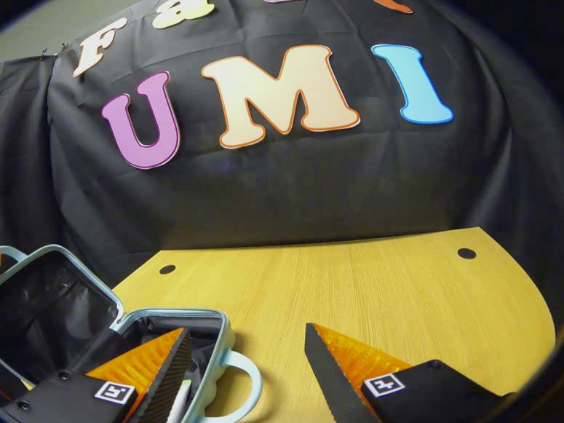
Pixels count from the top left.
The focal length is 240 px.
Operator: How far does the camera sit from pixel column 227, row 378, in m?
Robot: Roughly 0.257 meters
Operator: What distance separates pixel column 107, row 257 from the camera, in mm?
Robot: Roughly 678 millimeters
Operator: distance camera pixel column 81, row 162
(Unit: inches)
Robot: Roughly 22.4 inches
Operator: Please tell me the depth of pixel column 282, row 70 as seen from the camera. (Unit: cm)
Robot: Roughly 49.8 centimeters
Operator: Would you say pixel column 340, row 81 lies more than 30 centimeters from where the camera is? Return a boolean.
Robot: True
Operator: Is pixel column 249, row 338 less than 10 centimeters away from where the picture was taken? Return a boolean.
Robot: False
